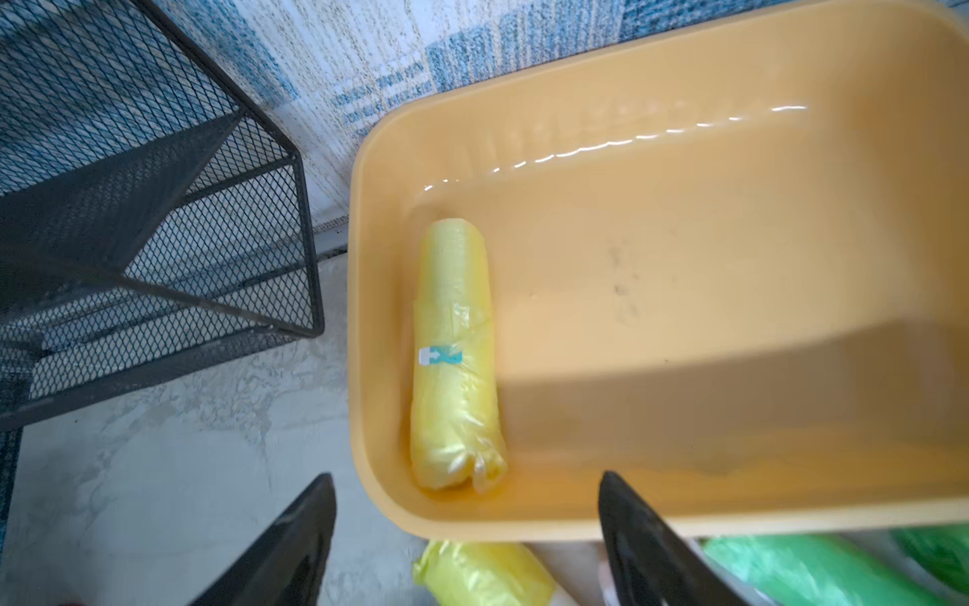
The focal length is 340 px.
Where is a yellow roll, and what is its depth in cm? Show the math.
Location: (455, 423)
Opposite edges: (439, 221), (460, 483)
Size in pixels = sqrt((460 - 439)**2 + (483 - 221)**2) = 263 px
Physical size ~ 14.9 cm
Depth = focal length * physical size / size in pixels = 340 * 14.9 / 263 = 19.3 cm
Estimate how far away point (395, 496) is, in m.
0.165
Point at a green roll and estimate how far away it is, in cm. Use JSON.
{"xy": [805, 569], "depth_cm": 15.3}
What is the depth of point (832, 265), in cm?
21.3
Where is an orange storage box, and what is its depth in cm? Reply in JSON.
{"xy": [711, 186], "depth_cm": 23.9}
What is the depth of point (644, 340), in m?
0.222
